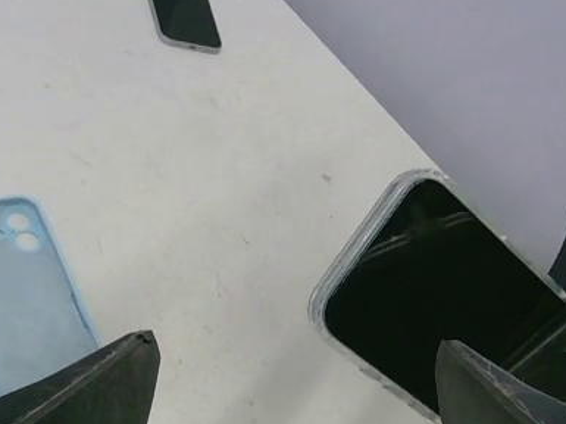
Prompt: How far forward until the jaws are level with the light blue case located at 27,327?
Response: 138 mm

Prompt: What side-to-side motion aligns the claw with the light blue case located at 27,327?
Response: Left 190 mm

